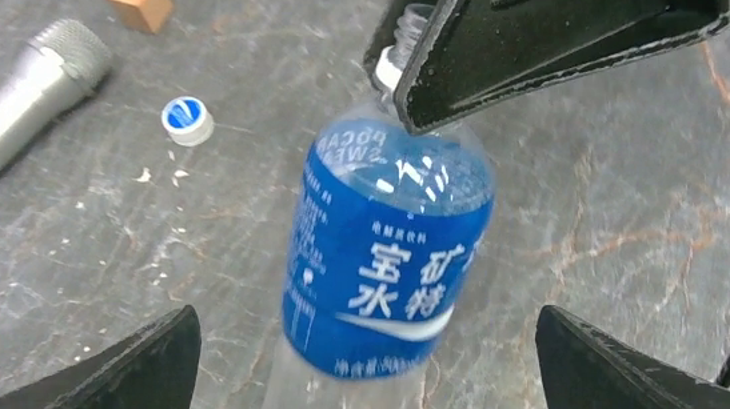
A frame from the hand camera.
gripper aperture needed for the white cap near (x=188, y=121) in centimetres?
My estimate is 2.9 cm.
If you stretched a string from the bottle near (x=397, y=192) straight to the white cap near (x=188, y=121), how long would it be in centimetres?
Roughly 26.6 cm.
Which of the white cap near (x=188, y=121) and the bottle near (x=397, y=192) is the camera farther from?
The more distant is the white cap.
